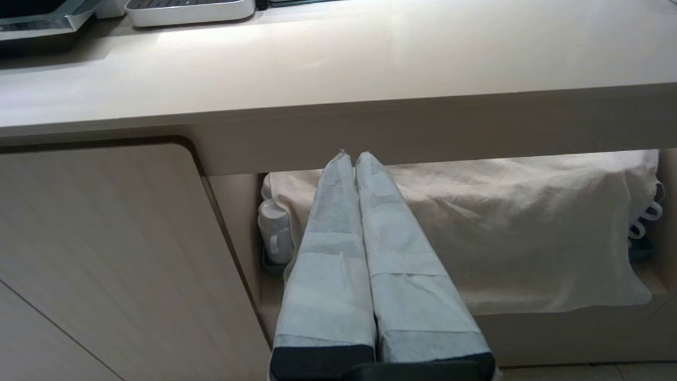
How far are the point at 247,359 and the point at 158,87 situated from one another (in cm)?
68.8

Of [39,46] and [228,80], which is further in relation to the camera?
[39,46]

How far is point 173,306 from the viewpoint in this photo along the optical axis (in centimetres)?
74.2

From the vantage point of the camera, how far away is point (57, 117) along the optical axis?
1.461 ft

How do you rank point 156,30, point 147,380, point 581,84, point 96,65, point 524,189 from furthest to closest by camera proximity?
point 147,380 > point 524,189 > point 156,30 > point 96,65 > point 581,84

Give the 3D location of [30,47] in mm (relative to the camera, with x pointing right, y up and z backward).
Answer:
(-432, 201, -547)

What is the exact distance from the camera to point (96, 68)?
1.707 ft

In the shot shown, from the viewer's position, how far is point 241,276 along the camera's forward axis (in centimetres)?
68.3

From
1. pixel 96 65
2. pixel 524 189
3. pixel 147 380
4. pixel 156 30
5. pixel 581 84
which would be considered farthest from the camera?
pixel 147 380

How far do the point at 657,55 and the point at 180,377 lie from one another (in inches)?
44.34

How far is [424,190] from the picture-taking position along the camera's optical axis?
772 millimetres

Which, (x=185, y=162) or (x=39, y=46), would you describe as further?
(x=39, y=46)

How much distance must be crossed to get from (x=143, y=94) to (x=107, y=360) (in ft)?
2.47

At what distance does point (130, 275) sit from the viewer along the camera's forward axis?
66.0 centimetres

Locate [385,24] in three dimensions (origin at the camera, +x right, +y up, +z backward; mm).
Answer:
(63, 230, -564)

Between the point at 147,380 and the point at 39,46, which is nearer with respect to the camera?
the point at 39,46

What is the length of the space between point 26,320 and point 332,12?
2.696 feet

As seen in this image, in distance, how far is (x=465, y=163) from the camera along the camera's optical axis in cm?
78.9

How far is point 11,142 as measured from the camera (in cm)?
46.6

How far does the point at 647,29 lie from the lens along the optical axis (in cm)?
52.4

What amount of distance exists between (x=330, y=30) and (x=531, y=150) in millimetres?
303

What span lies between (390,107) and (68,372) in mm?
1057

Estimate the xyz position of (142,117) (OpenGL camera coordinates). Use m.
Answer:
(-0.216, 0.081, -0.438)
